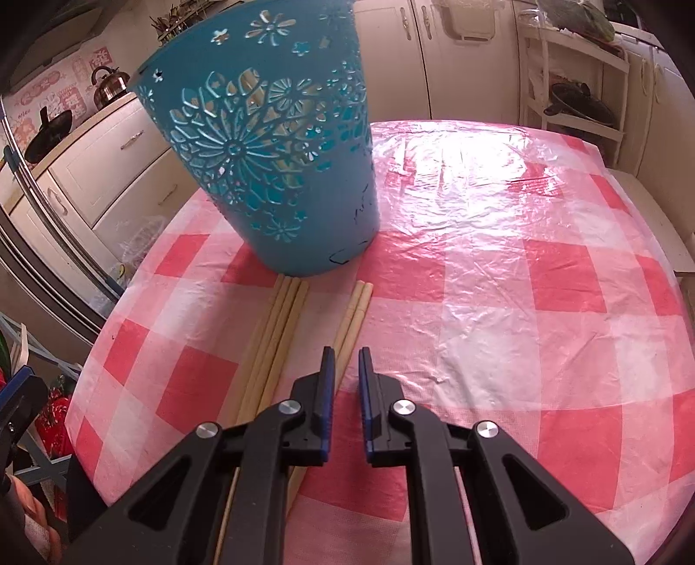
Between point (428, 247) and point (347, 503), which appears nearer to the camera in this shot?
point (347, 503)

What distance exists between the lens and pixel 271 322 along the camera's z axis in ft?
0.525

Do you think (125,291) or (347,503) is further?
(125,291)

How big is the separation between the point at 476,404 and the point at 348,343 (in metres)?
0.073

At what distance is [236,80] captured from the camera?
0.069 metres

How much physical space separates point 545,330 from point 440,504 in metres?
0.115

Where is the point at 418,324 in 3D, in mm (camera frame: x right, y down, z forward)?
(38, 18, 138)

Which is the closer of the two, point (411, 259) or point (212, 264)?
point (411, 259)

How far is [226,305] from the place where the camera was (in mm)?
178

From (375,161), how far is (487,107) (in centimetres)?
91.1

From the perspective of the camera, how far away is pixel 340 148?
0.116 meters

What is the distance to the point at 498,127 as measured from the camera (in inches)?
9.76

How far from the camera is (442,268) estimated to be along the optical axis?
6.11 inches

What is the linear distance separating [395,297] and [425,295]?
0.018 m

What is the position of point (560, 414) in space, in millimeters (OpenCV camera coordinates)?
(101, 58, 85)

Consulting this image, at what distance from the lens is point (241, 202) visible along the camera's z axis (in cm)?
12.3

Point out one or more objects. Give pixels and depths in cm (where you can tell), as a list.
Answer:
- teal cut-out bin (278, 174): 11.1 cm
- white shelf rack (545, 80)

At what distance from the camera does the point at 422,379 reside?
0.392 ft
